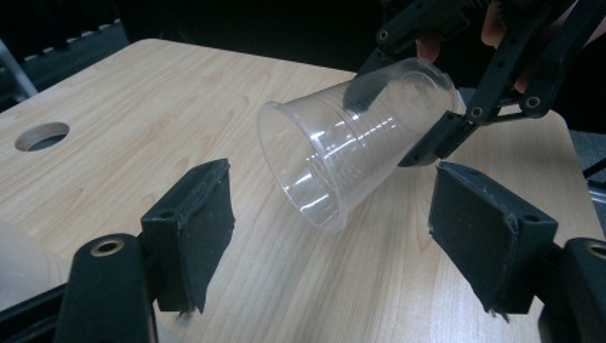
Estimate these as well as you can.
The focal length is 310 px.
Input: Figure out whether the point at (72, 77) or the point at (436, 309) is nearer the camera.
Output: the point at (436, 309)
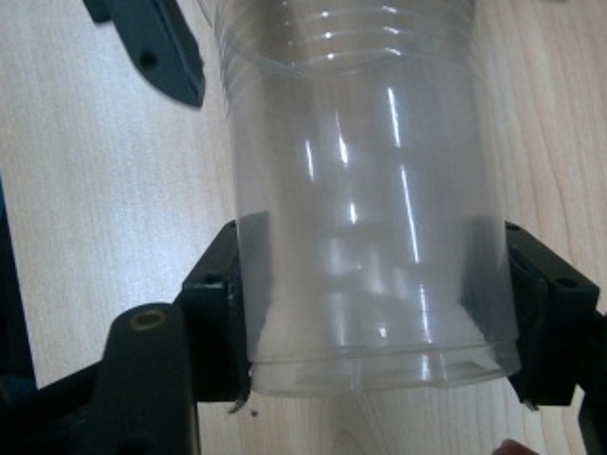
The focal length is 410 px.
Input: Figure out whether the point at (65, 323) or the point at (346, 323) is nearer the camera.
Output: the point at (346, 323)
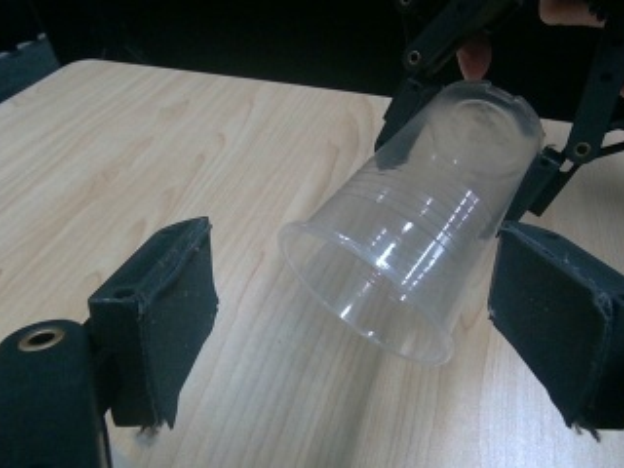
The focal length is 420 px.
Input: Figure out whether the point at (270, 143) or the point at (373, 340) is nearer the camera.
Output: the point at (373, 340)
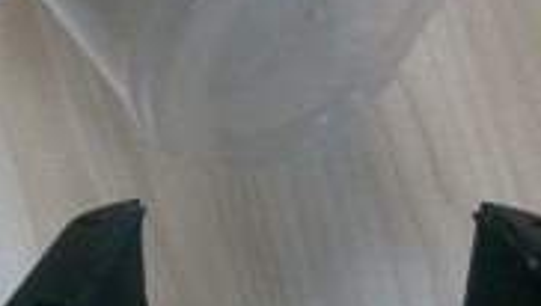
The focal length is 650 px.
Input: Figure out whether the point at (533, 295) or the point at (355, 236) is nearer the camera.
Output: the point at (533, 295)
